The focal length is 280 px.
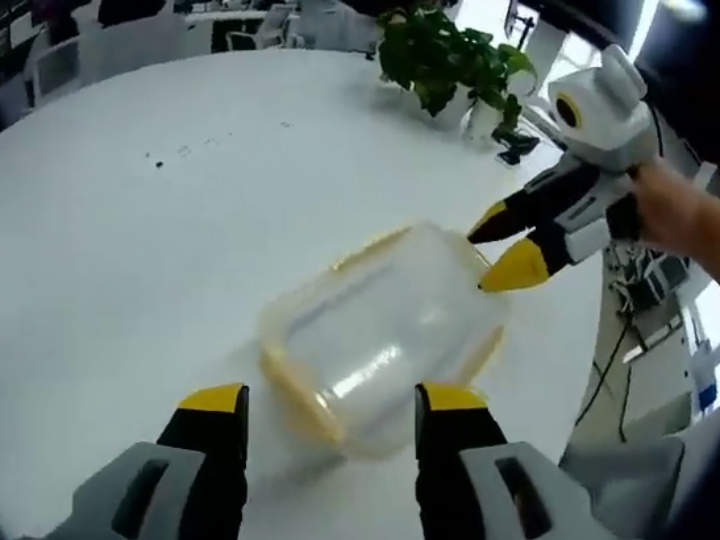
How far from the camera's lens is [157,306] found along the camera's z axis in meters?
0.182

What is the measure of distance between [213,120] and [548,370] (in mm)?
586

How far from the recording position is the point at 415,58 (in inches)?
17.58

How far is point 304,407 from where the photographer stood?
0.590ft

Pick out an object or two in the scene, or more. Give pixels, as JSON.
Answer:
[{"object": "clear container", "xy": [378, 332]}]

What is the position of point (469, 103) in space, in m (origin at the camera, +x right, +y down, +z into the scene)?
(0.255, -0.373, 0.518)

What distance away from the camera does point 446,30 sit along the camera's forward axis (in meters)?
0.397

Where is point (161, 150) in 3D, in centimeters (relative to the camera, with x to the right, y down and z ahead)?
(-26.7, -15.8, 28.0)

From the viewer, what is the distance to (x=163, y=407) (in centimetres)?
14.3

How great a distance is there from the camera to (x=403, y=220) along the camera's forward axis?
32.9cm

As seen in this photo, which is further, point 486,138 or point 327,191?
point 486,138

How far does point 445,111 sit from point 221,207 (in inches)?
21.04

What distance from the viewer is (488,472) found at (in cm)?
5.1

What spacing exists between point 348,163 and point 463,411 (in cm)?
34.6

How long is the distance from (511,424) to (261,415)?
22.9 cm

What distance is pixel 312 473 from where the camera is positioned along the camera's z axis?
0.505ft

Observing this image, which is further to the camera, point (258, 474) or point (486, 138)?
point (486, 138)

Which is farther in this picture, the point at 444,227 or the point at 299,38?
the point at 299,38
